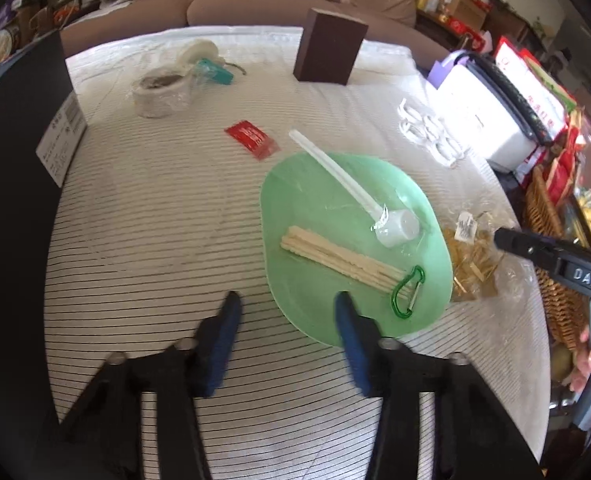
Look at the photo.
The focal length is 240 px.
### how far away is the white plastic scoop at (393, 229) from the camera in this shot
15.5 cm

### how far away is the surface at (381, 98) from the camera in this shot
27.4 cm

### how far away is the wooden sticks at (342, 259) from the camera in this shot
15.0 cm

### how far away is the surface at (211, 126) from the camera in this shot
18.5 cm

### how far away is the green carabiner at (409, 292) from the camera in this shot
15.3 cm

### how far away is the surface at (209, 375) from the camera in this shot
6.3 cm

